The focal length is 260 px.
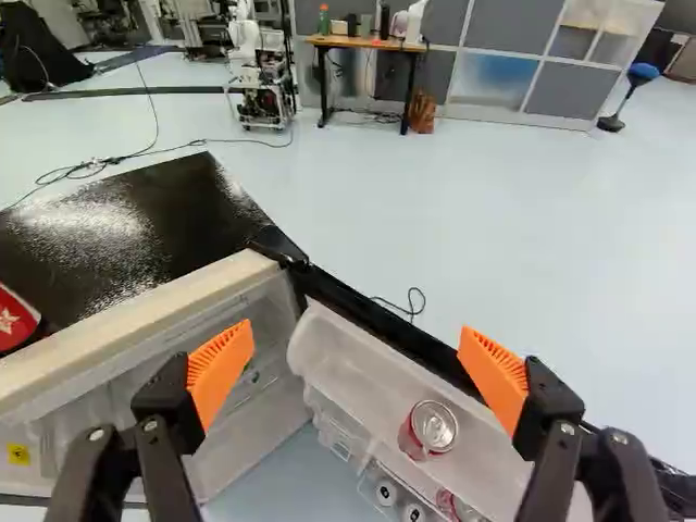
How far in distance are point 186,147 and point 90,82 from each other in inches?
121.56

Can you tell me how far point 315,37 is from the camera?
2.388m

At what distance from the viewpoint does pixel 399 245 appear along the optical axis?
62.67 inches

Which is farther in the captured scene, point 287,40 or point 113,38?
point 113,38

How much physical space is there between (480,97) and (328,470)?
3.679m

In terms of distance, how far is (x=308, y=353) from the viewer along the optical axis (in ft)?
1.209

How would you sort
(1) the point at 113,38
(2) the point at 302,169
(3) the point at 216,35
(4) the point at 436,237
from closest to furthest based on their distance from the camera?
(4) the point at 436,237
(2) the point at 302,169
(3) the point at 216,35
(1) the point at 113,38

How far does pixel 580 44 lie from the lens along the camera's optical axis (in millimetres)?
2456

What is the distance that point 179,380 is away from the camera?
0.121m

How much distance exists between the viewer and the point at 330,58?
2812 millimetres

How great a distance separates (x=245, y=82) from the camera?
2.431 meters

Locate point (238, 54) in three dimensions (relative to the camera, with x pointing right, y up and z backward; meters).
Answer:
(-1.077, 1.957, -2.272)

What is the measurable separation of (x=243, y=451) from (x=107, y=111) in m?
4.003

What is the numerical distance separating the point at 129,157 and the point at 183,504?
2987mm

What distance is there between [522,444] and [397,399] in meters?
0.256

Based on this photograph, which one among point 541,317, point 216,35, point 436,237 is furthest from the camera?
point 216,35

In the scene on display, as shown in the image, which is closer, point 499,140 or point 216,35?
point 499,140

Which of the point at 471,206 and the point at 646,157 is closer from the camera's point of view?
the point at 471,206

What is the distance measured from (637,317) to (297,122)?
319.4 cm

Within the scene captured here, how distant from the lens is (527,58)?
2.605 meters

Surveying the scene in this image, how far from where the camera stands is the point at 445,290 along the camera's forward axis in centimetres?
137.7

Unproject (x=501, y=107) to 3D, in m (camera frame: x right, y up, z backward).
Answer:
(1.641, 1.925, -2.964)

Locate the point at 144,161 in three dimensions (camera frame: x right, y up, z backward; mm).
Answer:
(-1769, 927, -2100)
